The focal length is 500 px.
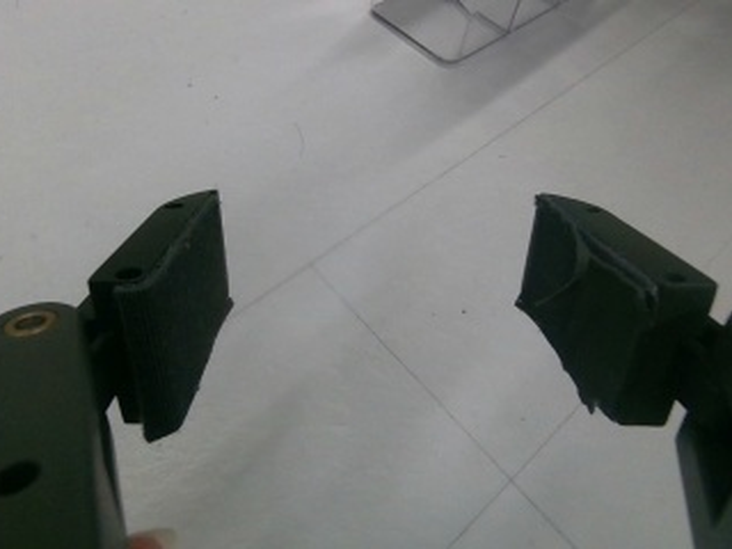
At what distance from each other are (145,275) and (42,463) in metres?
0.032

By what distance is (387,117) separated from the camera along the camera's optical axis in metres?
0.212

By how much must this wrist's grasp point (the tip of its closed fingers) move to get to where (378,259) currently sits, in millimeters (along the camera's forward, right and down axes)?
(68, 5, -1)

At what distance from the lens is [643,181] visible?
206mm

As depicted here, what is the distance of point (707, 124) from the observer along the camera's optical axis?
0.747 ft

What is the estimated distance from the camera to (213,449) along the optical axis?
139 mm

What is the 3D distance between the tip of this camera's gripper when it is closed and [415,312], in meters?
0.063

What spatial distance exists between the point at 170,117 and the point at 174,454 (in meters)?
0.135

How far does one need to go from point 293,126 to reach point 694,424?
173 millimetres

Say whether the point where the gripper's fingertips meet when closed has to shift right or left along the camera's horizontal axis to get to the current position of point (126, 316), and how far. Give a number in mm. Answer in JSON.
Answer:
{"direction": "left", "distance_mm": 36}

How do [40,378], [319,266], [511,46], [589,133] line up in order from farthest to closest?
[511,46]
[589,133]
[319,266]
[40,378]

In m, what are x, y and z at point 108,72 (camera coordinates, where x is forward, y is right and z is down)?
(0.213, -0.114, -0.089)

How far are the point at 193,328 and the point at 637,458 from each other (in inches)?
5.24

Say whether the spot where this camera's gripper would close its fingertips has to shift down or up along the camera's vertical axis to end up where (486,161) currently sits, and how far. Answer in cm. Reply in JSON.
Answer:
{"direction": "up", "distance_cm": 4.1}

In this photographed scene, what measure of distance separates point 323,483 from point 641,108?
0.694 ft

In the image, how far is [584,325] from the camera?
0.094 meters

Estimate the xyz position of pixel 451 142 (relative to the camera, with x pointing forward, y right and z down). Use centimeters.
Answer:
(20.7, 3.5, -5.4)

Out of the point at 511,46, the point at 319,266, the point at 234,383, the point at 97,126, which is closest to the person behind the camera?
the point at 234,383

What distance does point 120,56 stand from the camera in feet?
0.716

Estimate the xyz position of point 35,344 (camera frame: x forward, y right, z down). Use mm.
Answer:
(68, -47, 10)

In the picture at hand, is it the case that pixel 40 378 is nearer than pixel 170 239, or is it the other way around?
pixel 40 378

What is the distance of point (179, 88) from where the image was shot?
0.211 meters

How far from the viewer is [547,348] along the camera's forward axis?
16.4cm

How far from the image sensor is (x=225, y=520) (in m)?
0.130

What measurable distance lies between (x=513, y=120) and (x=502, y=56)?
0.142ft

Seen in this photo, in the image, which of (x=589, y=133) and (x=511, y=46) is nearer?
(x=589, y=133)

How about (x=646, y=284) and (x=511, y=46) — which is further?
(x=511, y=46)
